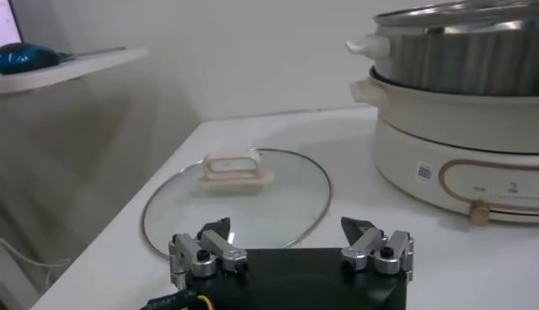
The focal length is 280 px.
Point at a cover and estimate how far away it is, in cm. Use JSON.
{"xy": [237, 198], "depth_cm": 42.0}
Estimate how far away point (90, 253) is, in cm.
35.4
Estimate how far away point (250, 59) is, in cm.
68.8
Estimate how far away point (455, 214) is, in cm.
33.3
